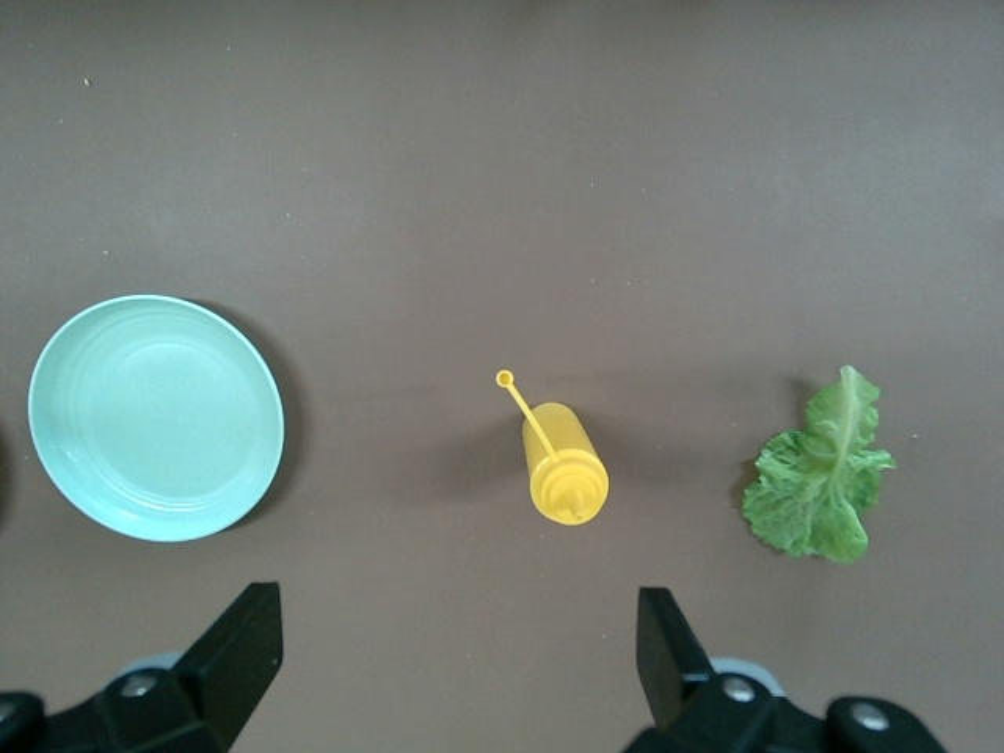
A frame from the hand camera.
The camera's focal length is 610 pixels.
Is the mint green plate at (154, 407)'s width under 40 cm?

Yes.

